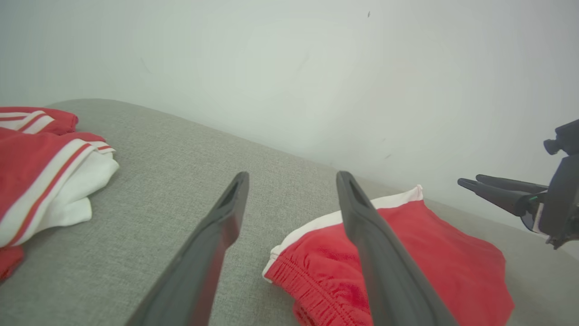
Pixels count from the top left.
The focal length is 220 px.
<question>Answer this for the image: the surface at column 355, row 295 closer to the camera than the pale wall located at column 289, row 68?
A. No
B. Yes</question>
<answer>B</answer>
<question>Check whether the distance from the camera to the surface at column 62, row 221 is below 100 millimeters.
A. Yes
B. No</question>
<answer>B</answer>
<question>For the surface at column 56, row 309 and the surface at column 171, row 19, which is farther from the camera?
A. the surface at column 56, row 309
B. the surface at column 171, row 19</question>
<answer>B</answer>
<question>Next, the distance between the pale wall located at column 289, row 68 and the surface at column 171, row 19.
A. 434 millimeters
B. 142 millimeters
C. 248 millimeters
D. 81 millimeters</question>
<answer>C</answer>
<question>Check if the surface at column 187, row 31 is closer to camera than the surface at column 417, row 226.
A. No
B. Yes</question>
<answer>A</answer>
